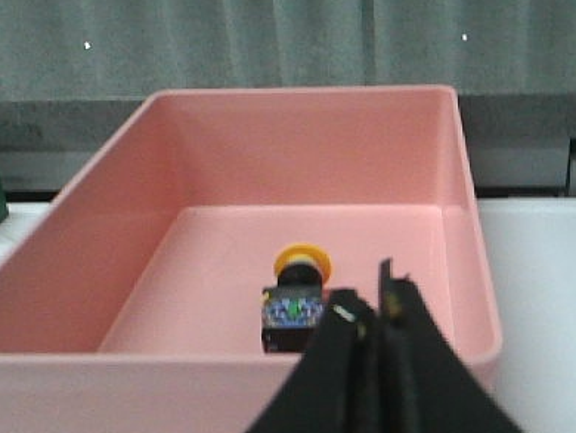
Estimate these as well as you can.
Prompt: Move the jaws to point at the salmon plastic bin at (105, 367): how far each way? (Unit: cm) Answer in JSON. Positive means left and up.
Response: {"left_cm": 10.7, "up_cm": -11.8}

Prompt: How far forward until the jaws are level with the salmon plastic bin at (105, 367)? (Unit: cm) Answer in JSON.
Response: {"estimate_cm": 14.6}

